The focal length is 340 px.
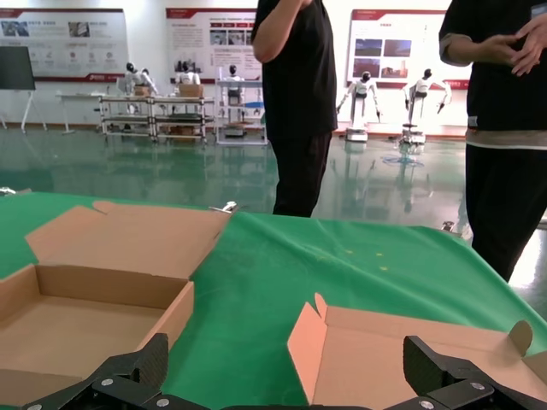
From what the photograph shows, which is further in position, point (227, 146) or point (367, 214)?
point (227, 146)

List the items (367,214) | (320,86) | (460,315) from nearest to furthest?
(460,315) < (320,86) < (367,214)

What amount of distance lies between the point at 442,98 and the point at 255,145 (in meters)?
2.657

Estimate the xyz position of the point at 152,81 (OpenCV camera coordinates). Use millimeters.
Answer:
(-1591, -1624, 4322)

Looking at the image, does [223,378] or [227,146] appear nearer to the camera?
[223,378]

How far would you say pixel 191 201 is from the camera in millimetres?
2539

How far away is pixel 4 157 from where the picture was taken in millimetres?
3280

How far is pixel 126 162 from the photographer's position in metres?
3.376

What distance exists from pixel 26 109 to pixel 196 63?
2.416 m

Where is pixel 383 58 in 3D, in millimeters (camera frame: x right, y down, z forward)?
(1455, -1993, 4473)

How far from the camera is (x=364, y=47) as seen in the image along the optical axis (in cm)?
444.1

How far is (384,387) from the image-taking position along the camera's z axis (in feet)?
1.174

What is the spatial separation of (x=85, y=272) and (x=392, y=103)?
4.863 m

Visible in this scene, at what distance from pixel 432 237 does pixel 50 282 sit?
2.388 feet

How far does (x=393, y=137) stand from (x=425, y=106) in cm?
57.8

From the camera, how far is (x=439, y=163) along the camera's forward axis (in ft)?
12.853

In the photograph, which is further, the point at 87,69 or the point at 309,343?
the point at 87,69

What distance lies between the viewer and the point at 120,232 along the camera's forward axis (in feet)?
1.821

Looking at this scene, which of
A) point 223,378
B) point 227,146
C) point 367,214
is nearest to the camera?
point 223,378

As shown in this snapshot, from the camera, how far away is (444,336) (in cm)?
45.2

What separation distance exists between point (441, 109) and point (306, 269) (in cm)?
479.4

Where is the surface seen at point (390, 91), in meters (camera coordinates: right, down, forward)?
(1.595, -1.593, 4.623)

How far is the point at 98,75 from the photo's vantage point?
15.109ft
